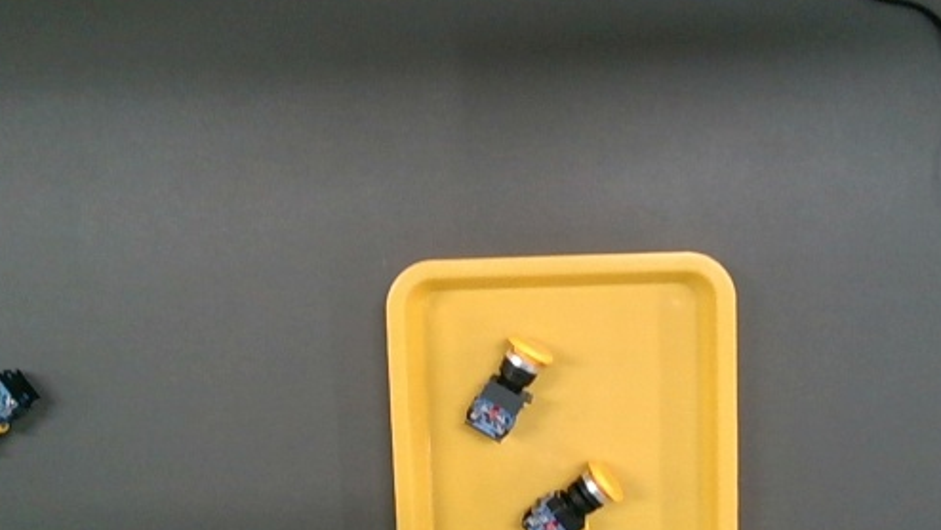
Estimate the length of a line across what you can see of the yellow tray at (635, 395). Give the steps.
True size ≈ 26.3 cm
Opposite edges: (394, 471), (735, 463)
Size in the image = √((735 - 394)² + (471 - 463)²) = 341 px
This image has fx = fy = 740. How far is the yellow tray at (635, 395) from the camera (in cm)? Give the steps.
Distance from the camera = focal length · true size / size in the image = 740 · 26.3 / 341 = 57.1 cm
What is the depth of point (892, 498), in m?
0.584
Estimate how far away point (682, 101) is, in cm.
56.9
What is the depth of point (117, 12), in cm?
59.2
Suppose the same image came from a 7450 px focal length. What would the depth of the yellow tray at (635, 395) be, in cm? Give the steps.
Distance from the camera = focal length · true size / size in the image = 7450 · 26.3 / 341 = 574.6 cm
